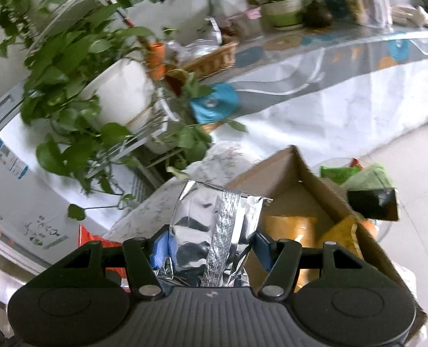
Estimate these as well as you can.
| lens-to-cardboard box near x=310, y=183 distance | 281 millimetres |
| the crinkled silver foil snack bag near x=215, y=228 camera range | 121 millimetres |
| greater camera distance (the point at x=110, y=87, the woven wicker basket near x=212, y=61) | the woven wicker basket near x=212, y=61 |
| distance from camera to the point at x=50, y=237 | 485 millimetres |
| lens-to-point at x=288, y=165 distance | 287 millimetres |
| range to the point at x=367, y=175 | 397 millimetres |
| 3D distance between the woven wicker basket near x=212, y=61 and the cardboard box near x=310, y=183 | 345 millimetres |
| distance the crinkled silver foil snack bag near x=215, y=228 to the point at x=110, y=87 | 344 millimetres |
